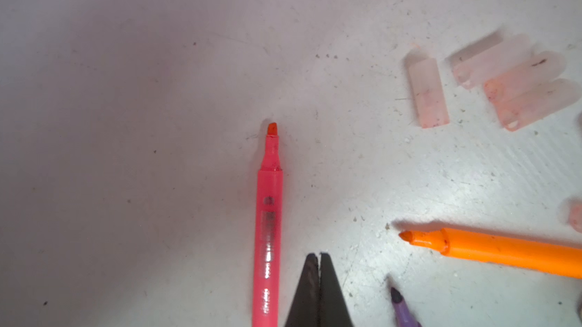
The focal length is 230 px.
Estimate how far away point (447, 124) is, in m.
0.132
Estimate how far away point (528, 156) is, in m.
0.139
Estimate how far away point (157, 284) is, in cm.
15.5
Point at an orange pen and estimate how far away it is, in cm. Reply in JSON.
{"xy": [515, 253], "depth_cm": 12.9}
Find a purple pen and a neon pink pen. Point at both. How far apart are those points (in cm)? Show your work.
Purple pen: at (407, 321), depth ≈ 13.7 cm
Neon pink pen: at (268, 238), depth ≈ 14.2 cm
Difference across the image ≈ 9.4 cm
Depth difference = 14.2 - 13.7 = 0.5 cm
Straight-line distance = √(difference across the image² + depth difference²) = √(9.4² + 0.5²) = 9.4 cm
